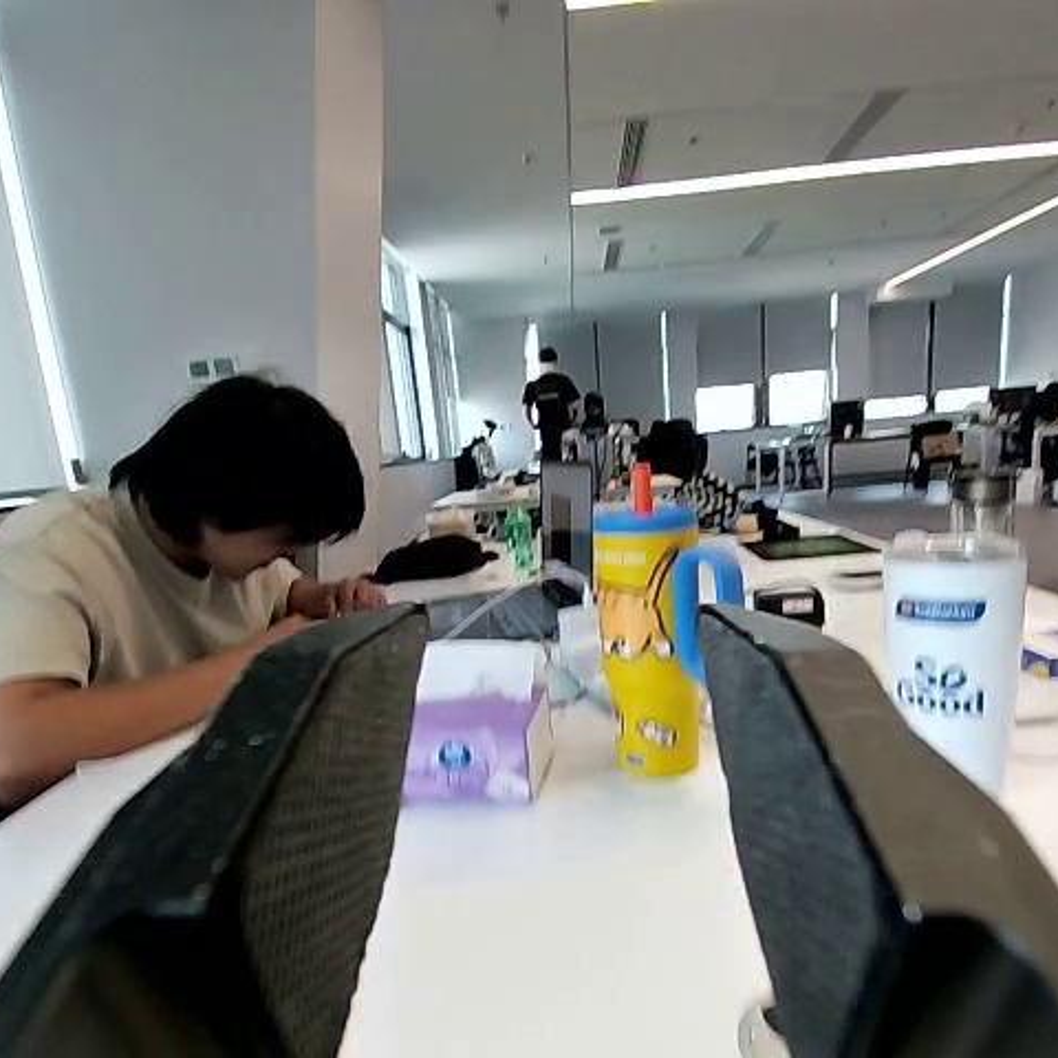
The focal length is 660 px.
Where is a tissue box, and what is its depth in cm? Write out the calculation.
Pixel: (483, 748)
Edges: (478, 697), (478, 801)
Span in the image = 801 - 697 = 104 px
True span ≈ 7.8 cm
Distance = focal length × true span / span in the image = 660 × 7.8 / 104 = 49.5 cm
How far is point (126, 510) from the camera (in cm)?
82.3
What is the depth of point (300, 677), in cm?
6.8
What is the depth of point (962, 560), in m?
0.424
